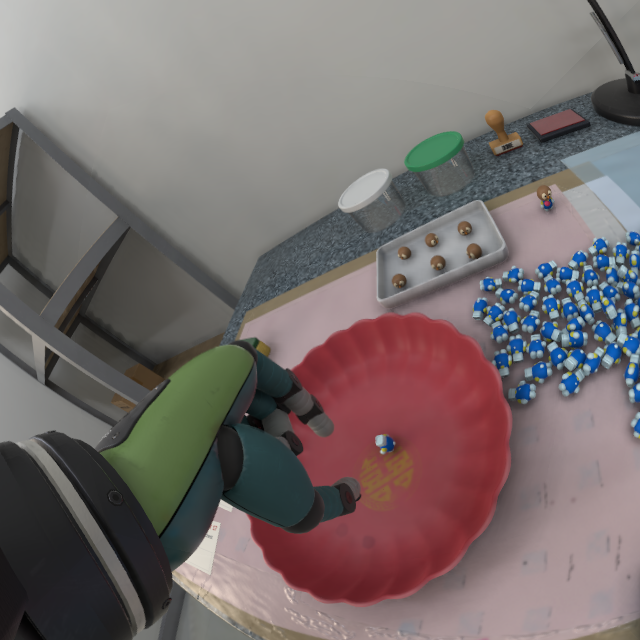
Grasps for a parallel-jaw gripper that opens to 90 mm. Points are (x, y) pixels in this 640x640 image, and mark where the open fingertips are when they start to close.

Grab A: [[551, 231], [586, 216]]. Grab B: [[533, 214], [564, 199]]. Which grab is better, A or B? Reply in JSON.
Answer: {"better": "B", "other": "misses"}

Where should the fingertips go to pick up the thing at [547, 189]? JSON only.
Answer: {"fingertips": [[534, 197], [563, 214]]}

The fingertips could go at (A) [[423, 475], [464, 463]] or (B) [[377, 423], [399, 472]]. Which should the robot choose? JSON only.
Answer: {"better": "B", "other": "misses"}

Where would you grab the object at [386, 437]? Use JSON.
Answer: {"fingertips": [[373, 450], [407, 440]]}

